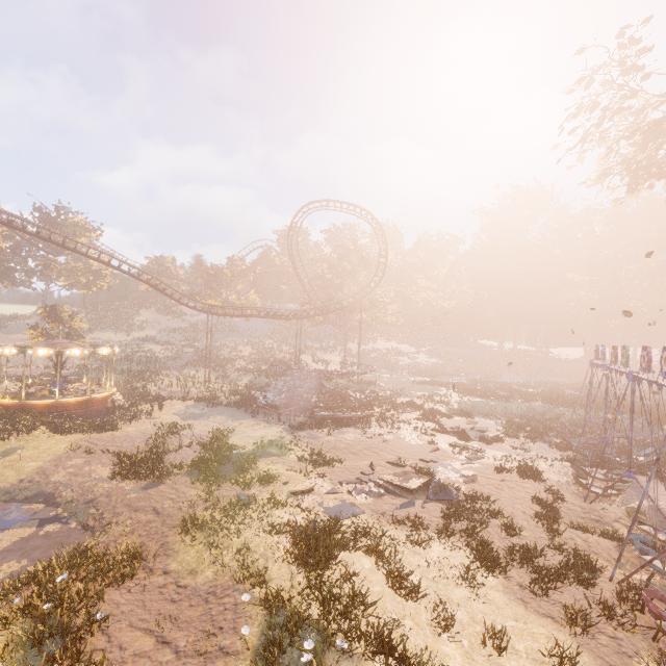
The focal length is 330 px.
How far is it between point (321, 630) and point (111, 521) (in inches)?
362

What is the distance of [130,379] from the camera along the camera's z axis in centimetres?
3838

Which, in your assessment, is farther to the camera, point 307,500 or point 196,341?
point 196,341

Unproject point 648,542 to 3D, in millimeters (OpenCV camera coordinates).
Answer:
(10966, 7281, 11562)

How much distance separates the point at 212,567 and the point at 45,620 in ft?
12.1

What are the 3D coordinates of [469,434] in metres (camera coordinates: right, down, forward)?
(10.26, 7.61, 24.97)

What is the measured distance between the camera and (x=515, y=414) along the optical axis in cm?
3312

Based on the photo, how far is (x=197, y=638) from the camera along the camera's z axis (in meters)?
7.55

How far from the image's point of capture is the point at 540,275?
65188 mm

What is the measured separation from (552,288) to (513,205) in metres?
20.1

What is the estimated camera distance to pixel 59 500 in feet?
45.0

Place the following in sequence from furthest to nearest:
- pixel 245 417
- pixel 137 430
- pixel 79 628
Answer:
pixel 245 417 → pixel 137 430 → pixel 79 628

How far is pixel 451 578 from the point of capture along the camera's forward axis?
33.3ft

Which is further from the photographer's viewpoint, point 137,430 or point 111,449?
point 137,430

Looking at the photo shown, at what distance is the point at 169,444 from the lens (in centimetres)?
1973

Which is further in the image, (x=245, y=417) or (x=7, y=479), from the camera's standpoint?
(x=245, y=417)

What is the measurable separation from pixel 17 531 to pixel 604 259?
3610 inches

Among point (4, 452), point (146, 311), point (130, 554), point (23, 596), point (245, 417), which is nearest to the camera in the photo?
point (23, 596)

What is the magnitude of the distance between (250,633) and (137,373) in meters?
39.3

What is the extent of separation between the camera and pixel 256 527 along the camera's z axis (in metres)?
11.6

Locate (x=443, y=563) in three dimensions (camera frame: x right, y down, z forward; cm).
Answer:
(360, 748, 1080)

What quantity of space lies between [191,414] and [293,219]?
89.2 feet

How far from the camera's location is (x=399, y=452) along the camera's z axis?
20969mm
